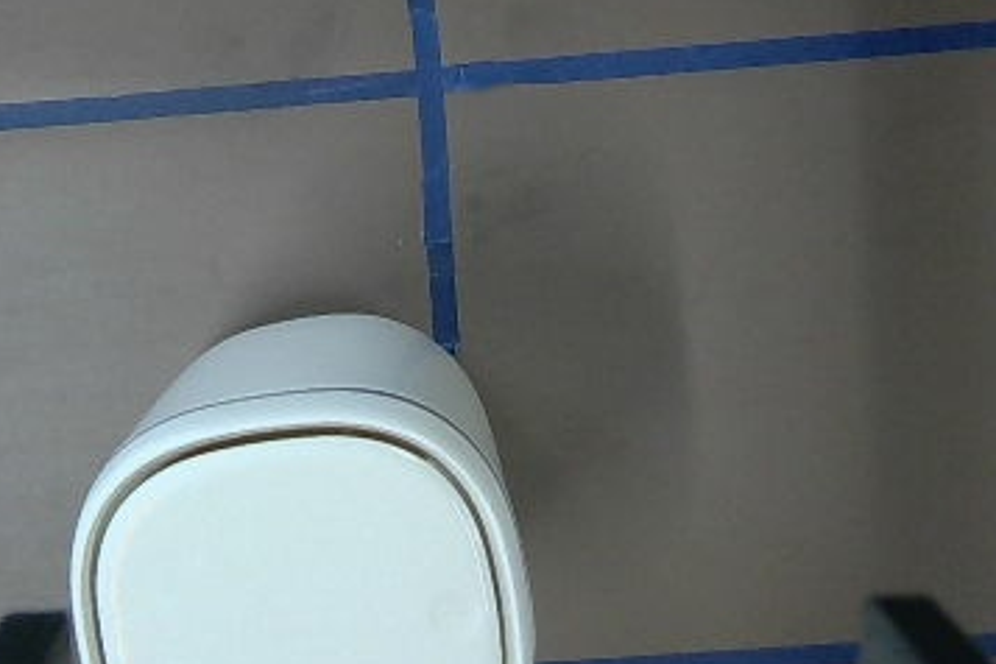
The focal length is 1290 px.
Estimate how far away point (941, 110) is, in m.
0.47
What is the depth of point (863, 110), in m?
0.47
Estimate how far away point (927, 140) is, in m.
0.47
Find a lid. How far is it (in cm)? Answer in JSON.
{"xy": [297, 604], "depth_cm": 36.3}
